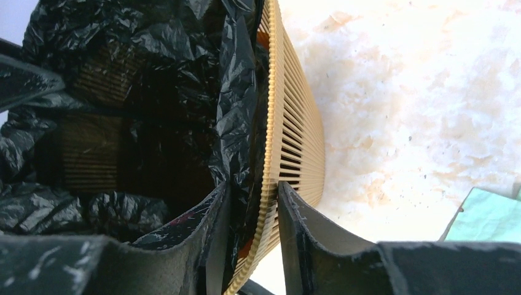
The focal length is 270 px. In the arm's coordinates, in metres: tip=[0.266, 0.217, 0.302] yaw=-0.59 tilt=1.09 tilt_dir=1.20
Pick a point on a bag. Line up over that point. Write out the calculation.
Bag: pixel (237, 141)
Going straight down, the gripper lands at: (253, 185)
Gap right in the image ≈ -0.003 m
Gap up in the image ≈ 0.023 m
Image right, in the arm's axes = (cos(yaw), sin(yaw)) = (cos(-0.59), sin(-0.59)) = (0.831, -0.556)
Image up, in the arm's axes = (-sin(yaw), cos(yaw)) = (0.556, 0.831)
Move = gap right × image right + gap up × image up = -0.003 × (0.831, -0.556) + 0.023 × (0.556, 0.831) = (0.010, 0.021) m
Goal = tip + move = (0.266, 0.217) + (0.010, 0.021) = (0.276, 0.238) m
Distance to move = √(0.010² + 0.021²) = 0.023 m
Lined up already (within 0.02 m)? 0.023 ≥ 0.02, so no
